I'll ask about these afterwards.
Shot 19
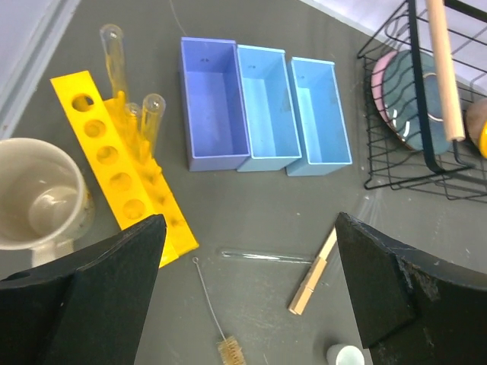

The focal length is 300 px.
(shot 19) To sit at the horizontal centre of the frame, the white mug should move right.
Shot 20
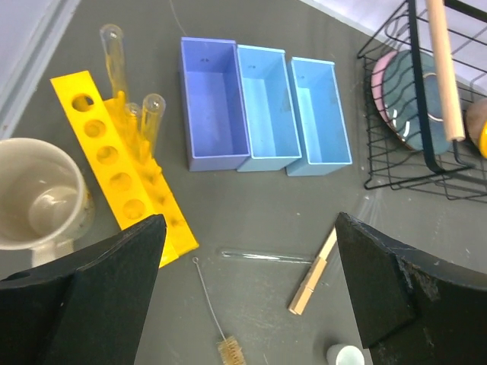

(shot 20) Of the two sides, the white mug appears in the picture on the left.
